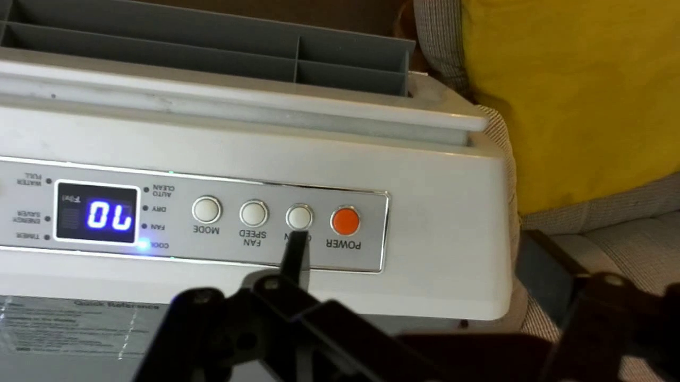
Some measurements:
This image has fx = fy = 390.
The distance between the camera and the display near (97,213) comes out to 0.211 m.
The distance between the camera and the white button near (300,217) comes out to 0.224 m.
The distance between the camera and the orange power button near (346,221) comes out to 0.227 m.
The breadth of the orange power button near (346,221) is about 0.016 m.
